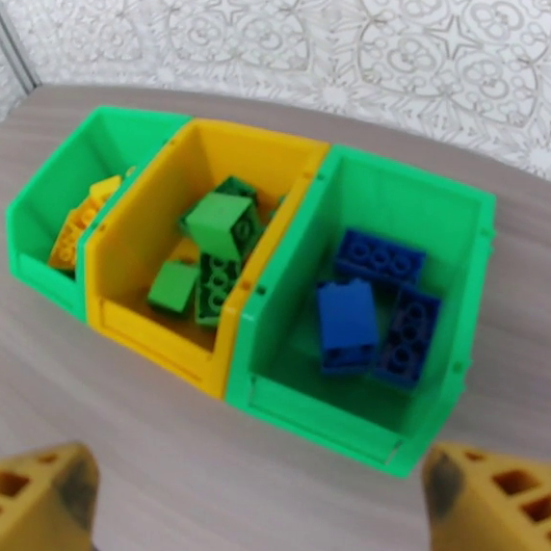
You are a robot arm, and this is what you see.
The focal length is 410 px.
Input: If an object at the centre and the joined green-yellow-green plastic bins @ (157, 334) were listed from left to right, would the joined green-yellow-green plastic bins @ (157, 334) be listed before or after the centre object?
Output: Before.
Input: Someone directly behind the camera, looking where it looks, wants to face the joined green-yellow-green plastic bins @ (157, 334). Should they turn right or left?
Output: Left.
